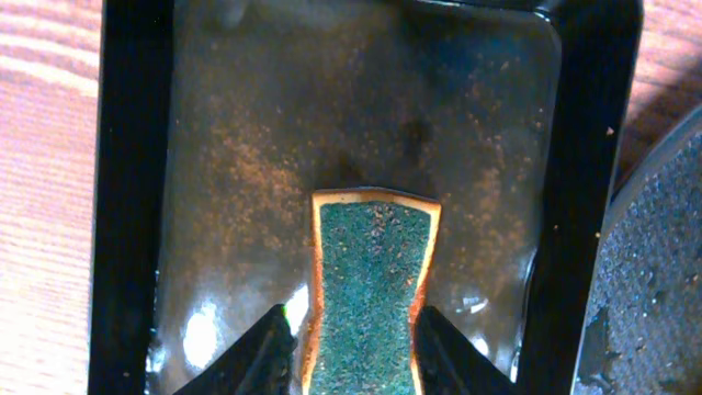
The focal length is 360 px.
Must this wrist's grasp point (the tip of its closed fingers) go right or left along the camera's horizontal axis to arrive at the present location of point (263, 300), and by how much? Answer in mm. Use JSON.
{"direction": "left", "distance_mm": 42}

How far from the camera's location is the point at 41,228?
174 millimetres

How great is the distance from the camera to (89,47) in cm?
16.7

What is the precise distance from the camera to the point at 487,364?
6.2cm

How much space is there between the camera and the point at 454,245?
16.8 centimetres

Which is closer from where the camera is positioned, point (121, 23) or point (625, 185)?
point (121, 23)

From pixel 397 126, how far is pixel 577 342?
0.112 meters

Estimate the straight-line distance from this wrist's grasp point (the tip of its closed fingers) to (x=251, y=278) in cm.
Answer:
8.9

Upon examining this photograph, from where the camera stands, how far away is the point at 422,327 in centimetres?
8.4

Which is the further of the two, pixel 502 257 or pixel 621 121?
pixel 502 257

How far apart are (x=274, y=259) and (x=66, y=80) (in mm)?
131

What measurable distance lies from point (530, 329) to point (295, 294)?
4.33 inches

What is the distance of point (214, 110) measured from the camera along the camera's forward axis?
16.3cm

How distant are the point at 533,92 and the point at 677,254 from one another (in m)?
0.103

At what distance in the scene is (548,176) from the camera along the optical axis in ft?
0.529

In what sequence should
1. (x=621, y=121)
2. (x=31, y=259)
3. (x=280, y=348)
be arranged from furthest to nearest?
(x=31, y=259) → (x=621, y=121) → (x=280, y=348)

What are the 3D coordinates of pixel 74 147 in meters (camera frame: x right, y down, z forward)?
(-0.135, -0.025, 0.171)

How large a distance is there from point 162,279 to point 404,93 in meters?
0.144

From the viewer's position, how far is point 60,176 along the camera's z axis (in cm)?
17.2

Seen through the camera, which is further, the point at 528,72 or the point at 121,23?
the point at 528,72

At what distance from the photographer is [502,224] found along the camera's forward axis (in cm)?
16.6

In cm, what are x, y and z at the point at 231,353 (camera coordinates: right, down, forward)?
(-2.3, 2.9, 6.7)

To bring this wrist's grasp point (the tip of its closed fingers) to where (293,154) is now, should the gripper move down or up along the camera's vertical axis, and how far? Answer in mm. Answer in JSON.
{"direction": "up", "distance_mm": 54}

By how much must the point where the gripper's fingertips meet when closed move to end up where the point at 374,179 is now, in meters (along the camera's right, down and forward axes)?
(0.011, -0.043, 0.070)

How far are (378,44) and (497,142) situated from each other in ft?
0.229

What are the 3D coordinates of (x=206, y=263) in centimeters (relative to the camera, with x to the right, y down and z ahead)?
(-7.0, 3.1, 17.0)

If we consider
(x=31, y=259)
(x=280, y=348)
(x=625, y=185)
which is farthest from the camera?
(x=31, y=259)
